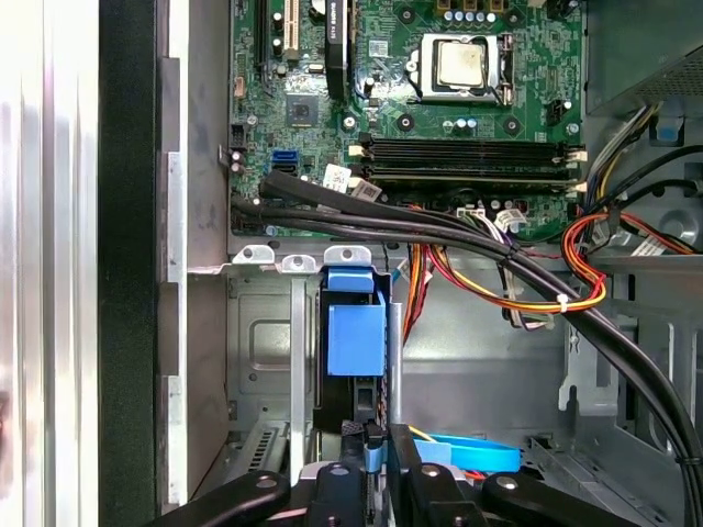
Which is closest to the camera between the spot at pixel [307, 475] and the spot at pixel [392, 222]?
spot at pixel [307, 475]
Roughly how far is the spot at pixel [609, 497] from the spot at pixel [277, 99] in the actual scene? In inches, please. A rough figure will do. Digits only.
13
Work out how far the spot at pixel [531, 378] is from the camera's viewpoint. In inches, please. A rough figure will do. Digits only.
13
